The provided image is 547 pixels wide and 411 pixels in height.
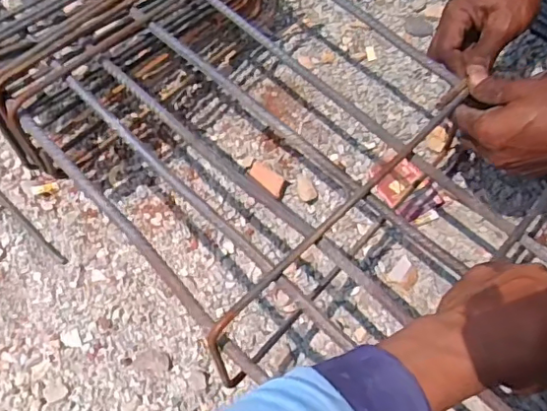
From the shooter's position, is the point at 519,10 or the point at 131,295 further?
the point at 131,295

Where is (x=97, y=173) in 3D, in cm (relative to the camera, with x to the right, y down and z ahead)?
(-21.9, -4.0, 68.7)

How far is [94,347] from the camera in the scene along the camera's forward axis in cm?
60.6

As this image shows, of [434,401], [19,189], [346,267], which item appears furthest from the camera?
[19,189]

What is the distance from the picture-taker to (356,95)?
2.336 ft

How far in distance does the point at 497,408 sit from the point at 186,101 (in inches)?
20.30

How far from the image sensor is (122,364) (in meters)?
0.598

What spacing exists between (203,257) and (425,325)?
341 mm

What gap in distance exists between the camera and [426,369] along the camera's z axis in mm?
315

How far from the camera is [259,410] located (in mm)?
292

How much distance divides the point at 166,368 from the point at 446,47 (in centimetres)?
43.0

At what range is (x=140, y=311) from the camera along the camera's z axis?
62.2 centimetres

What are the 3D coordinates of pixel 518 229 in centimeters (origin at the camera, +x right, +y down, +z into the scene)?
(19.6, 1.8, 44.6)

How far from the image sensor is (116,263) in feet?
2.111

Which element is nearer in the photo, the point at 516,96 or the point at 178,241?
the point at 516,96

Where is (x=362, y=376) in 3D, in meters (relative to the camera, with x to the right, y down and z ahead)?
(0.049, 0.093, 0.309)

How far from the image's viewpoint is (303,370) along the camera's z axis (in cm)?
31.8

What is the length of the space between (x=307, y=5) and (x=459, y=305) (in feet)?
1.827

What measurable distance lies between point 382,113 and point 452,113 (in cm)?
19.6

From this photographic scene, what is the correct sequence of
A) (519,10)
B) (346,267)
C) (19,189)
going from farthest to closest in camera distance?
(19,189) > (519,10) > (346,267)

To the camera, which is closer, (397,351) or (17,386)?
(397,351)

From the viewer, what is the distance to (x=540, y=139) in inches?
17.48

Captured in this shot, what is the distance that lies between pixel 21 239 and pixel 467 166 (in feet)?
1.743
